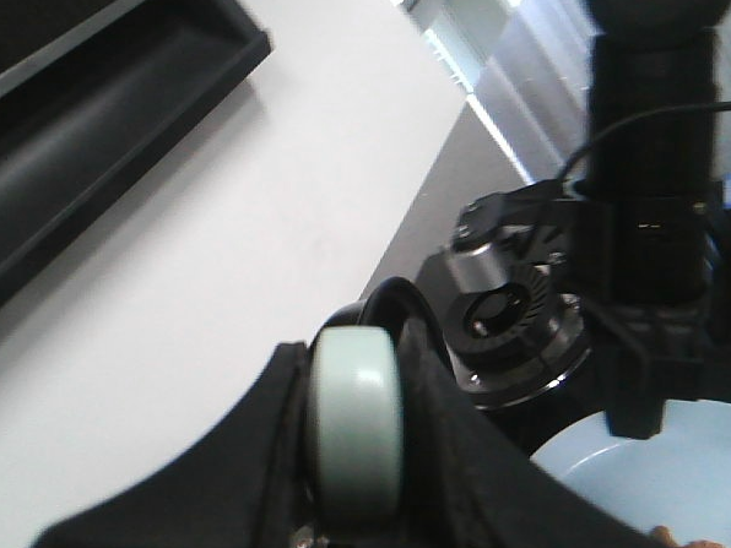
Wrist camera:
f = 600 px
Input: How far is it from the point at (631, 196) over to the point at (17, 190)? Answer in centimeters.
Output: 45.5 centimetres
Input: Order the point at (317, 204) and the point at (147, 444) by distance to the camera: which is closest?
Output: the point at (147, 444)
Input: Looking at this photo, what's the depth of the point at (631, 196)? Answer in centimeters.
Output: 27.3 centimetres
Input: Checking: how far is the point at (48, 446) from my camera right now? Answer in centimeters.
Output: 50.8 centimetres
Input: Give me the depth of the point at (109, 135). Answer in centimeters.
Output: 55.1 centimetres
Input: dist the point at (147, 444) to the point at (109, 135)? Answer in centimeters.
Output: 28.8 centimetres
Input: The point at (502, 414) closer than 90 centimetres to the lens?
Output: yes
